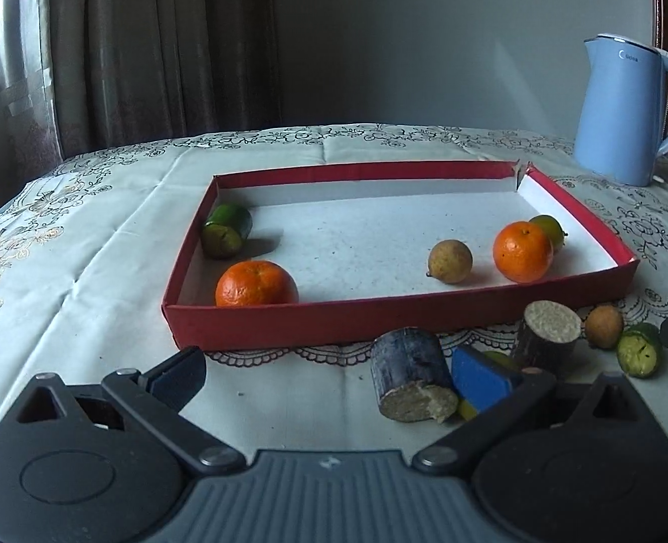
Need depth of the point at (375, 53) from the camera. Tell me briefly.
Estimated at 1.034 m.
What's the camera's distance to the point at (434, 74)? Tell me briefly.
Estimated at 1.001 m.
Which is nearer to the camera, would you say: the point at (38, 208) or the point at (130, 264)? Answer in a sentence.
The point at (130, 264) is in front.
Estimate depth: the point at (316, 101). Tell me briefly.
Around 1.194 m.
